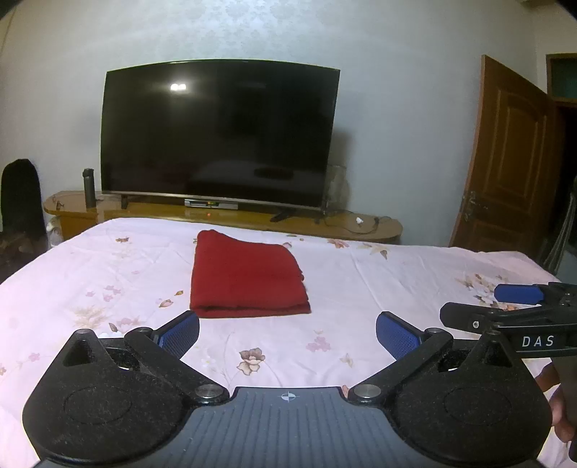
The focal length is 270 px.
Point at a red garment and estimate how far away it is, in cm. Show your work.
Position in the image: (239, 278)
Edge pixels: (192, 274), (301, 272)
Span in pixels = √((301 - 192)² + (274 - 272)²) = 109 px
Real span ≈ 24.5 cm
Distance from the camera = focal length × real span / span in pixels = 270 × 24.5 / 109 = 60.7 cm
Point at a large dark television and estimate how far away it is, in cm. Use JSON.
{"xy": [233, 130], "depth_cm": 109.2}
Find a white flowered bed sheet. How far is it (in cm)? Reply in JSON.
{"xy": [121, 277], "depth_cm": 55.7}
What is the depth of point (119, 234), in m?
0.73
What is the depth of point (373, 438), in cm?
4.5
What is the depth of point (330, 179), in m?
1.33
